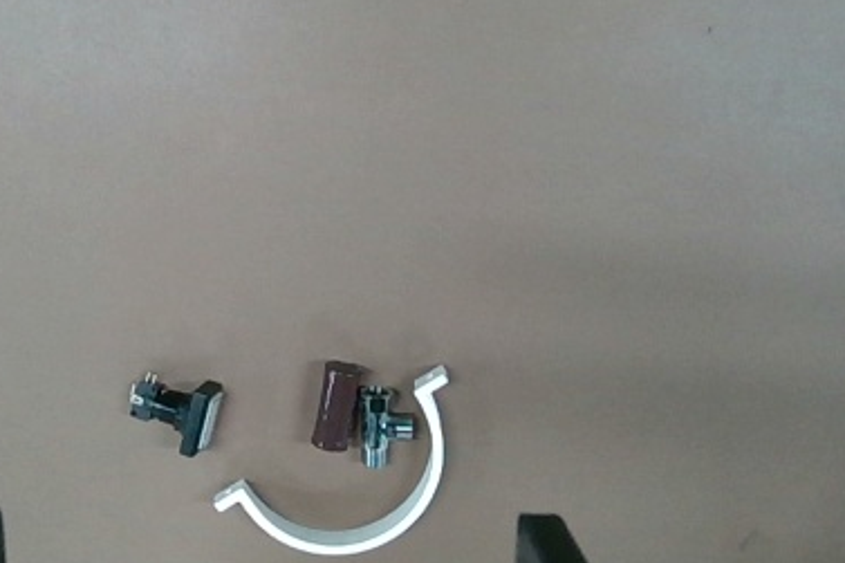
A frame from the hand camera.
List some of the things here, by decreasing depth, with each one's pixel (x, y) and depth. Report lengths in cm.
white curved plastic handle: [379, 532], 65.3 cm
black metal connector: [379, 425], 63.7 cm
black metal connector: [193, 413], 63.4 cm

